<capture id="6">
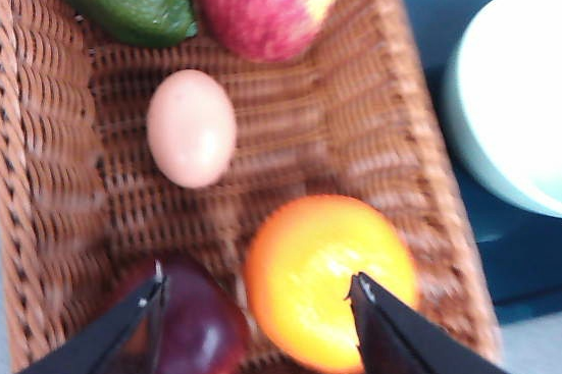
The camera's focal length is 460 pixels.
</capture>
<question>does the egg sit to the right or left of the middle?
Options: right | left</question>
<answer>left</answer>
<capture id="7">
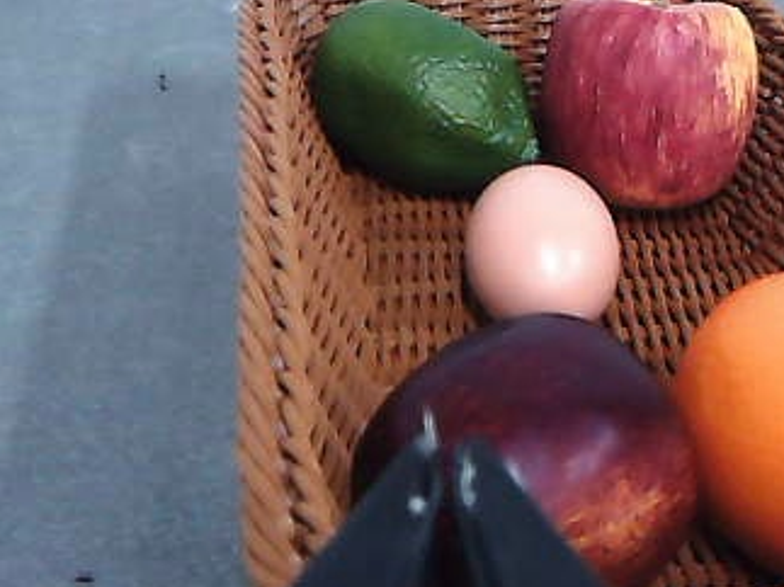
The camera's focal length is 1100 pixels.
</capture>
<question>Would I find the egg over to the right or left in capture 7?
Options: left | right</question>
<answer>right</answer>
